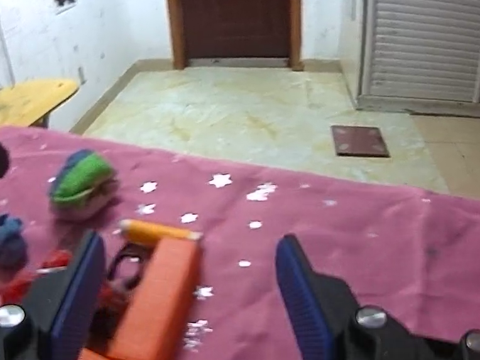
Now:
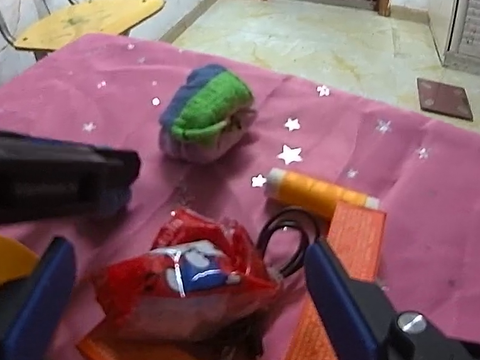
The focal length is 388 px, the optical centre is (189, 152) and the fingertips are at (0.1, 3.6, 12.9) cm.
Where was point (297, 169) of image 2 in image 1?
[144, 218]
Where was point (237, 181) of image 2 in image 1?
[104, 231]
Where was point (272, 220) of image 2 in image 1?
[119, 255]
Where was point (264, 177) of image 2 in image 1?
[120, 226]
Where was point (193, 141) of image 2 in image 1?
[68, 206]
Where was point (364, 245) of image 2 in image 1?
[175, 263]
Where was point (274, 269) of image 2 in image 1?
[117, 284]
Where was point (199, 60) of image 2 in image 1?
[81, 144]
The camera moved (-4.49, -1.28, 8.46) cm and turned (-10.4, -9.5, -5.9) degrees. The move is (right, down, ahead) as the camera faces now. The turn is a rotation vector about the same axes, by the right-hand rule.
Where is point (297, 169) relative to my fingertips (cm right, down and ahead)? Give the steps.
In image 1: (144, 218)
Lens distortion: small
Corrected for the turn = (144, 218) rotated by (10.4, 9.5, 5.9) degrees = (206, 145)
Shift in x = 206 - 297 = -91 px
Pixels from centre = 206 - 189 = 17 px
Depth = (focal length · move right - pixels from centre · move ahead) / shift = (388 · (-4.49) - 17 · 8.46) / (-91) = (-1742.12 - 143.82) / (-91) = -1885.94 / (-91) = 20.7 cm
Right of the camera = (x - centre x) · depth / focal length = (297 - 189) · 20.7 / 388 = 5.8 cm
Down from the camera = (y - centre y) · depth / focal length = (169 - 152) · 20.7 / 388 = 0.9 cm
Offset = (right, down, depth) - fingertips = (5.8, 0.9, 20.7) - (0.1, 3.6, 12.9) = (5.7, -2.7, 7.8) cm
Between the fingers? no
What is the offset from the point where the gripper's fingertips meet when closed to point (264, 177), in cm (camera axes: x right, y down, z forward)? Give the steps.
In image 1: (120, 226)
Lens distortion: small
Corrected for the turn = (120, 226) rotated by (10.4, 9.5, 5.9) degrees = (182, 150)
Shift in x = 182 - 264 = -82 px
Pixels from centre = 182 - 189 = -7 px
Depth = (focal length · move right - pixels from centre · move ahead) / shift = (388 · (-4.49) - (-7) · 8.46) / (-82) = (-1742.12 - (-59.22)) / (-82) = -1682.9 / (-82) = 20.5 cm
Right of the camera ≈ 4.1 cm
Down from the camera ≈ 1.4 cm
Offset = (right, down, depth) - fingertips = (4.1, 1.4, 20.5) - (0.1, 3.6, 12.9) = (4.0, -2.2, 7.6) cm
Between the fingers? no
